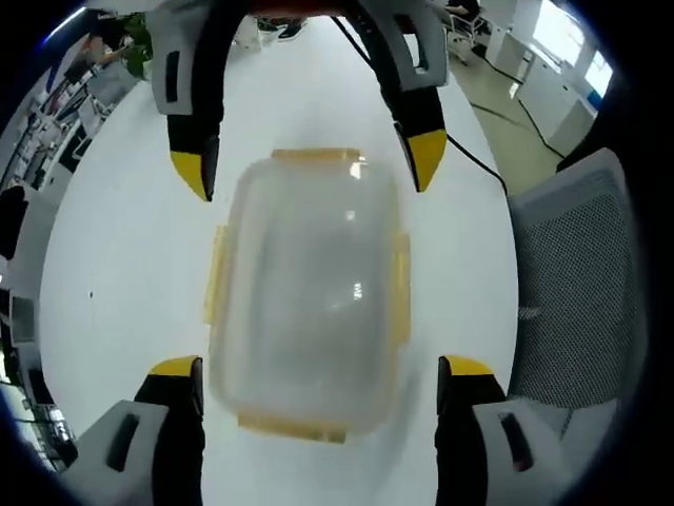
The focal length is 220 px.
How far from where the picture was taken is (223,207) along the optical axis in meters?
0.22

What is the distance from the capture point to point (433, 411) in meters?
0.15

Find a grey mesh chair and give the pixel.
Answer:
[574, 306]

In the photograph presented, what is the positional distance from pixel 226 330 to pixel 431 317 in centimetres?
18.3

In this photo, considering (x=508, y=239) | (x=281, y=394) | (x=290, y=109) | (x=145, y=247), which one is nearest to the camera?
(x=281, y=394)

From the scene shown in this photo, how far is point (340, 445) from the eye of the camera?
0.14 m

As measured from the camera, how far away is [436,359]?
0.16m

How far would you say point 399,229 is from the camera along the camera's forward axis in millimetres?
198

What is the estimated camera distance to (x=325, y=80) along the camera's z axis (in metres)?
0.28

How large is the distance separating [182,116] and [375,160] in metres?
0.19

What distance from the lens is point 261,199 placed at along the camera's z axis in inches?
8.52

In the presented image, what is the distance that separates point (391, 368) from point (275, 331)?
0.339 ft

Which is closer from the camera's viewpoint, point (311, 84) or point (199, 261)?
point (199, 261)

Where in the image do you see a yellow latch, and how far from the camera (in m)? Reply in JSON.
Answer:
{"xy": [217, 276], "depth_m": 0.197}

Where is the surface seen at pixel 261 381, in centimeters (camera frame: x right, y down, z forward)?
(-6.0, 11.1, 16.7)

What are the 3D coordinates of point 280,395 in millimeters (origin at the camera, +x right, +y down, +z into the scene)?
(-43, 122, 163)

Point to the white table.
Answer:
(116, 285)

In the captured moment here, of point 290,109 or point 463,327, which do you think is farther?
point 290,109

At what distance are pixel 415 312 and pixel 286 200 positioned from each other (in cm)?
15.9

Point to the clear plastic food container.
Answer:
(308,299)

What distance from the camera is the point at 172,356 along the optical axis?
6.91 inches
